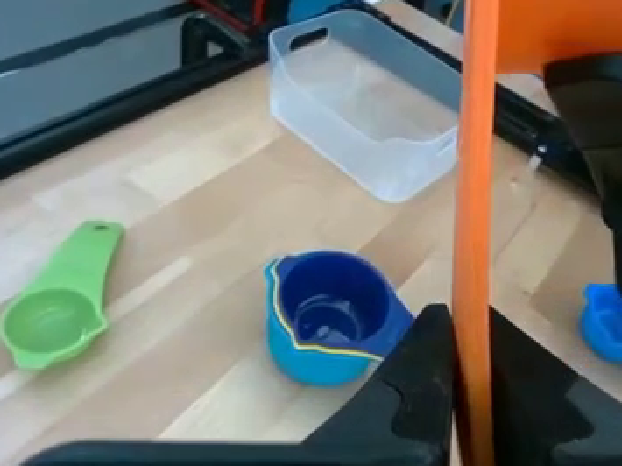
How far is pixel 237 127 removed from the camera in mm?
567

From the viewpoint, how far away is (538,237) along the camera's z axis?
0.53m

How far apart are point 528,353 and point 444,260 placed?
0.42m

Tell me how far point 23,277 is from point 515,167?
0.47 meters

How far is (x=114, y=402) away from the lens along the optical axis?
37.0 cm

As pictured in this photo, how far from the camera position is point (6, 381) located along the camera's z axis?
370 mm

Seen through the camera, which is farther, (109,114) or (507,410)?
(109,114)

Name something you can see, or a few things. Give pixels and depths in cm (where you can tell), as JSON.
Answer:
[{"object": "green cup", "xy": [58, 300], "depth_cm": 39.5}, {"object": "clear basket", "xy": [360, 105]}]

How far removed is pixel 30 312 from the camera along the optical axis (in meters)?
0.39

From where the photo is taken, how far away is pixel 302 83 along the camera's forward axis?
2.012ft

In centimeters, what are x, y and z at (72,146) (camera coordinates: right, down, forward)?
(-19.6, -7.3, 51.0)

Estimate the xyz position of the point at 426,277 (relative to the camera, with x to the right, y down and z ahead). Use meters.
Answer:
(0.099, 0.038, 0.475)

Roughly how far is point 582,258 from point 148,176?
40.4 cm

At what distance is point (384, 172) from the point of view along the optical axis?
511mm

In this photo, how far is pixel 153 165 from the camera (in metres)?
0.51

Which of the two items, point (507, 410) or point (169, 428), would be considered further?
point (169, 428)

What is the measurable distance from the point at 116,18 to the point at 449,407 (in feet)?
7.74

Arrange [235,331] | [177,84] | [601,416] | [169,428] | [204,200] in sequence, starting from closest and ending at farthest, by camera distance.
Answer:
[601,416], [169,428], [235,331], [204,200], [177,84]
